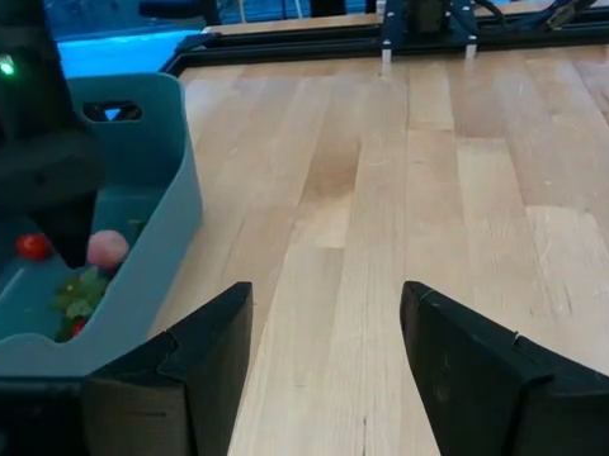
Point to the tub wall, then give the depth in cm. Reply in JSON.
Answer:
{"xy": [160, 212], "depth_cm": 27.9}

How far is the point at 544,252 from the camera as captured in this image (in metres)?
0.303

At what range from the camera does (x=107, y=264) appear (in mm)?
313

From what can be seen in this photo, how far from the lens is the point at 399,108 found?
472 millimetres

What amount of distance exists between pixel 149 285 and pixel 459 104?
1.246ft

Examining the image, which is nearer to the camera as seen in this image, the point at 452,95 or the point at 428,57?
the point at 452,95

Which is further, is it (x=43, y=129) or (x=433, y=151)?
(x=433, y=151)

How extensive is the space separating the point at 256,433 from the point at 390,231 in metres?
0.183

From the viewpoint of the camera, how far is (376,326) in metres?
0.277

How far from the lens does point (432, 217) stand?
34.4cm

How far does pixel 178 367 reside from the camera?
0.205 feet

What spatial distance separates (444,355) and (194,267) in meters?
0.279

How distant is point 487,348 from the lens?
0.069m

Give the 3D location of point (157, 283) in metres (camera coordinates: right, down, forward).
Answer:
(-0.105, 0.039, 0.289)

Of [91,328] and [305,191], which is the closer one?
[91,328]

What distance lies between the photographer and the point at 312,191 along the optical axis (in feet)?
1.265

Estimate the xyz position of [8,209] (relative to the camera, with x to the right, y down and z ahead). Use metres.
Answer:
(-0.148, -0.009, 0.199)

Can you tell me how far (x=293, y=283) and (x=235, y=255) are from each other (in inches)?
2.35
